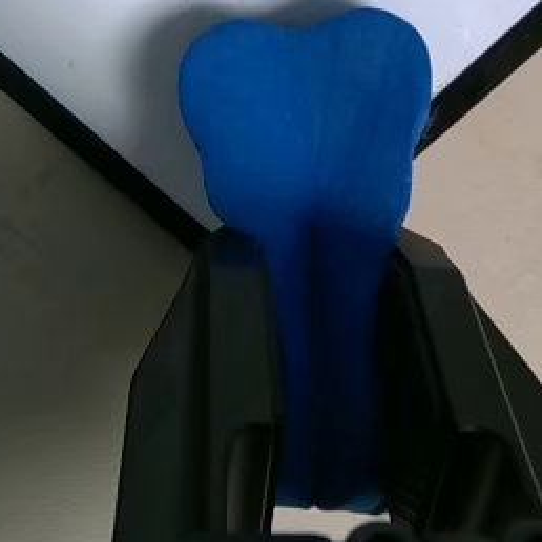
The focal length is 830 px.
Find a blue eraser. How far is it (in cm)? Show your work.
Position in the image: (303, 118)
Opposite edges: (304, 28), (304, 507)
Span in pixels = 507 - 28 = 479 px
Real span ≈ 7.0 cm
Depth = focal length × real span / span in pixels = 830 × 7.0 / 479 = 12.1 cm
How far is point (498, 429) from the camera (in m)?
0.09
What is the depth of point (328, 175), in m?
0.12
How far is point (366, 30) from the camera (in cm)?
12.9
